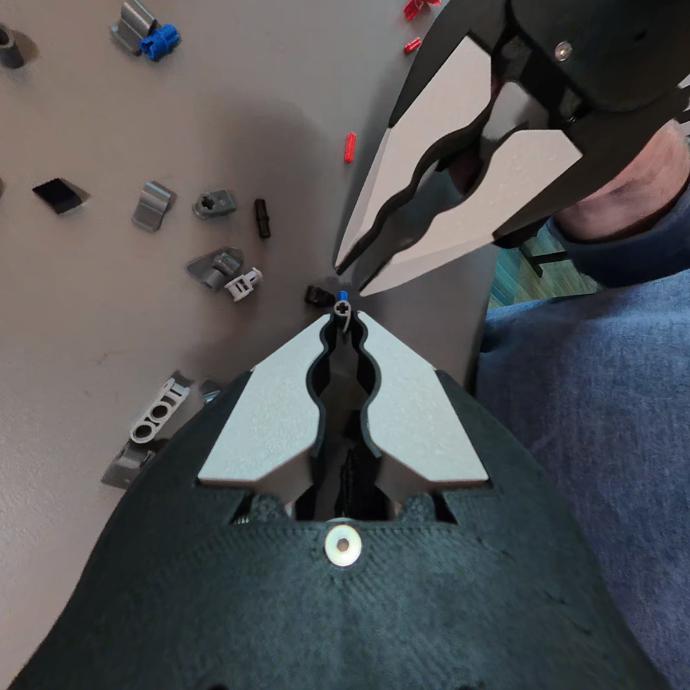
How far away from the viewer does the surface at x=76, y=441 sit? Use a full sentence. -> Seen from the camera, the surface at x=76, y=441 lies at a depth of 9.7 centimeters.
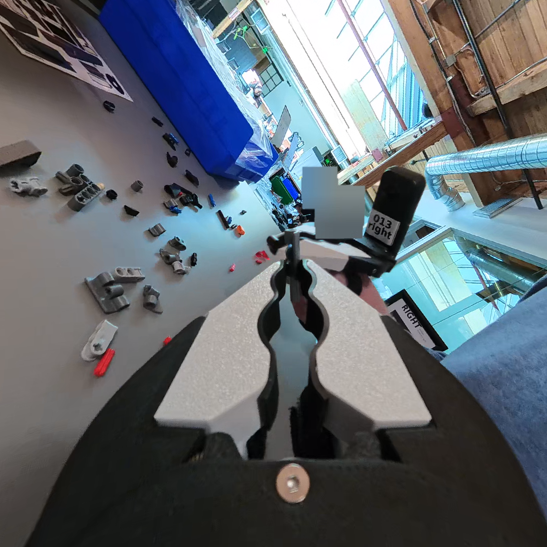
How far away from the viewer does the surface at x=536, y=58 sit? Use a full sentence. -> Seen from the camera, the surface at x=536, y=58 lies at a depth of 261.3 centimeters.
